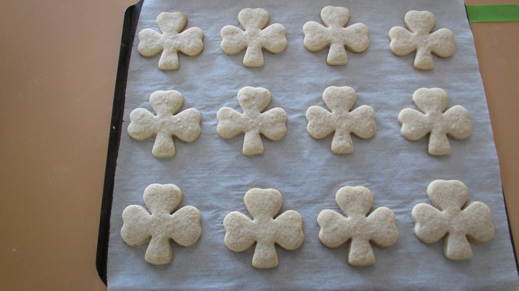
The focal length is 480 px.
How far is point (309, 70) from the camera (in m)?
0.484
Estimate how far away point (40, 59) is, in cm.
51.2
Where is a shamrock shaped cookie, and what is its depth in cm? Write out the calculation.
Position in the image: (160, 223)
Endpoints: (124, 240), (194, 207)
Size in the image = √((194 - 124)² + (240 - 207)²) = 77 px
Actual size ≈ 7.0 cm
Depth = focal length · actual size / size in the image = 480 · 7.0 / 77 = 43.6 cm
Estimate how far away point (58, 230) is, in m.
0.449
